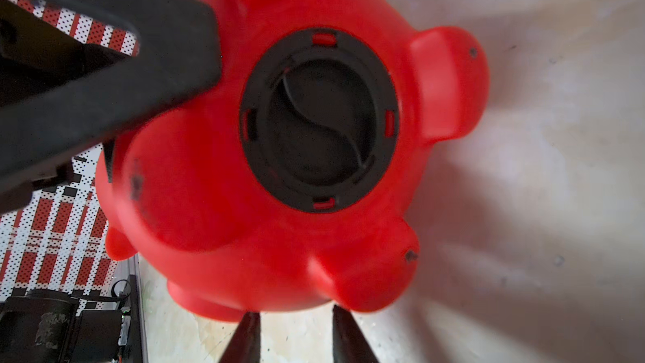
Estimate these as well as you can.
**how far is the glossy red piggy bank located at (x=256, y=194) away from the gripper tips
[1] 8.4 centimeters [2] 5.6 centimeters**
[2]

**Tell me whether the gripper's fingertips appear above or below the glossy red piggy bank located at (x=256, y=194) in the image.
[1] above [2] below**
[2]

